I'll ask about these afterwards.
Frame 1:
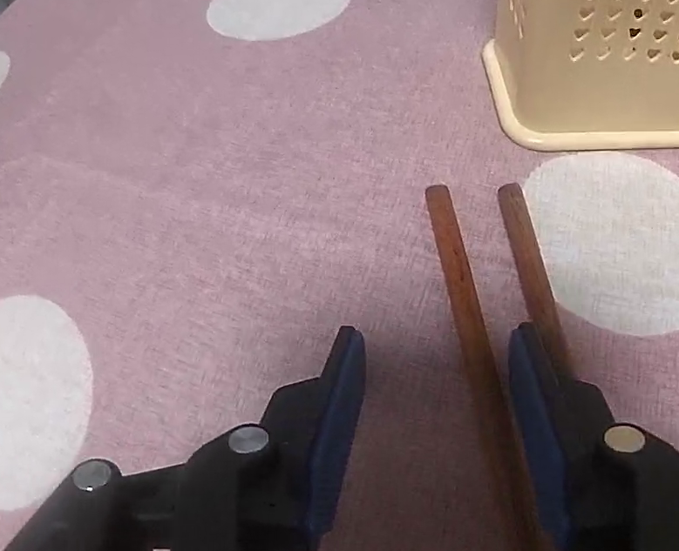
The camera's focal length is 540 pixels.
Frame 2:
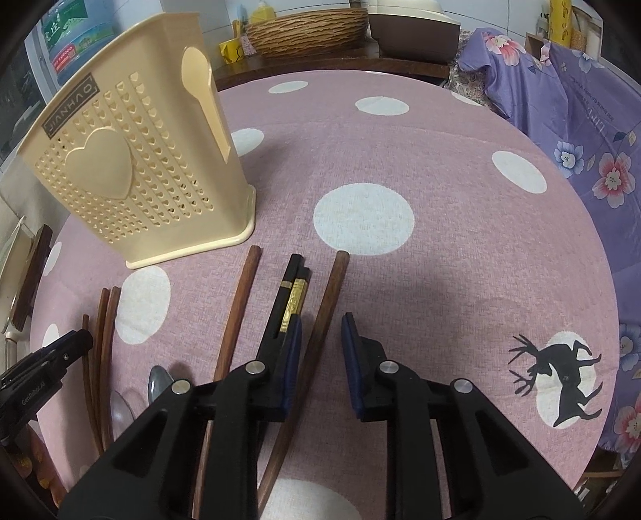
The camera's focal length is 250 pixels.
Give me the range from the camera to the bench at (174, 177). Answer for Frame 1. I'd say 17.4 cm.
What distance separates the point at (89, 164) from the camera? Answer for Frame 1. Around 18.3 cm.
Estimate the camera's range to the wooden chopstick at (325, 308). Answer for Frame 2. It's about 13.3 cm away.
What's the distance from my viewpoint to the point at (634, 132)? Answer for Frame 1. 15.5 cm from the camera.
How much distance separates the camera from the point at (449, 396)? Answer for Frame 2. Maybe 6.1 cm.
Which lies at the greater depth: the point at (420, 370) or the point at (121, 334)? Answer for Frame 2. The point at (121, 334) is the more distant one.
